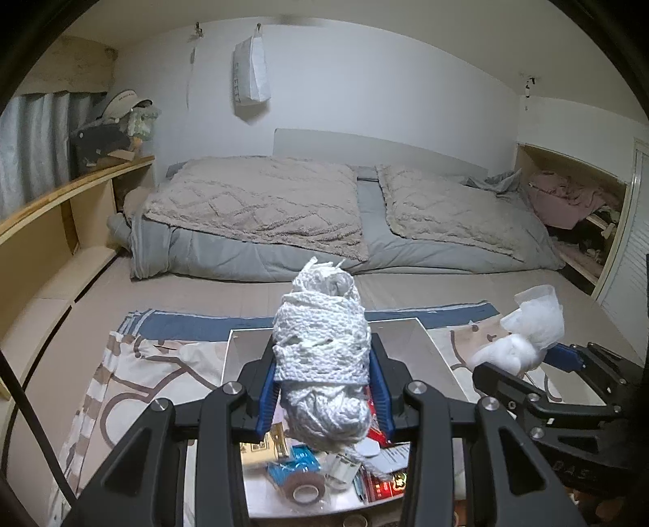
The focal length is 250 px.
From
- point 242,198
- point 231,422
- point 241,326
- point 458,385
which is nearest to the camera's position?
point 231,422

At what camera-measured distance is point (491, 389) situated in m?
0.111

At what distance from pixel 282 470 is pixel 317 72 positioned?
1202 millimetres

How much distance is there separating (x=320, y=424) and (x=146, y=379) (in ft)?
1.380

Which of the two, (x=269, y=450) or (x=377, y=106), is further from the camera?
(x=377, y=106)

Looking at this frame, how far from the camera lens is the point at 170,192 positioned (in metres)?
0.618

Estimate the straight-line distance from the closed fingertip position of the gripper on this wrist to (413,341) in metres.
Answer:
0.326

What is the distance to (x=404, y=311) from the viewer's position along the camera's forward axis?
601 millimetres

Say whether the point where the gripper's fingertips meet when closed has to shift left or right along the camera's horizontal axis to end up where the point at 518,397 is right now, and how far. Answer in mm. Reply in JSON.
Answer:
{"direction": "right", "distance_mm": 103}

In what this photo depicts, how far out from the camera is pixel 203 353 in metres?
0.394

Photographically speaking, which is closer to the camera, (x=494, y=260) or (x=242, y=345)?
(x=242, y=345)

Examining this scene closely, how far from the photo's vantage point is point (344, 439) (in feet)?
0.254

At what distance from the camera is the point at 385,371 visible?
85 mm

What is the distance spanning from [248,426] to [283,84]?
110.5 centimetres

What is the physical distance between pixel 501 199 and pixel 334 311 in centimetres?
138.3

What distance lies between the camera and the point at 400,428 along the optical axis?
62 millimetres

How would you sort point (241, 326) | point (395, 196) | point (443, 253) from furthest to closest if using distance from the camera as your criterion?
point (395, 196) > point (443, 253) > point (241, 326)

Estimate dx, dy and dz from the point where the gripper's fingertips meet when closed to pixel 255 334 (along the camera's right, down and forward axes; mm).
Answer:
(-99, 50, 225)

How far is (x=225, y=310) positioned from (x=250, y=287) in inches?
4.52

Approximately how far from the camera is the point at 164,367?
0.357 meters

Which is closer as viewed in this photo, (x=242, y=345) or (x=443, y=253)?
(x=242, y=345)

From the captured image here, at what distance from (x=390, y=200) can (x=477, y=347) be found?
605 mm

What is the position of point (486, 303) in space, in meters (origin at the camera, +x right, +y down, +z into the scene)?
(0.503, 0.078, 0.639)

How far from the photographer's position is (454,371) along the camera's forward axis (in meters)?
0.428

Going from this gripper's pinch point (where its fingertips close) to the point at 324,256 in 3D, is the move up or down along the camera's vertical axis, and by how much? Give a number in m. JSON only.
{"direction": "up", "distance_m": 0.095}

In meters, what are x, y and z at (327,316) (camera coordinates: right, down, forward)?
(0.002, 0.015, 0.093)

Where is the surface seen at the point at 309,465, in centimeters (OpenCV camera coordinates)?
(-1.6, 23.5, 24.7)
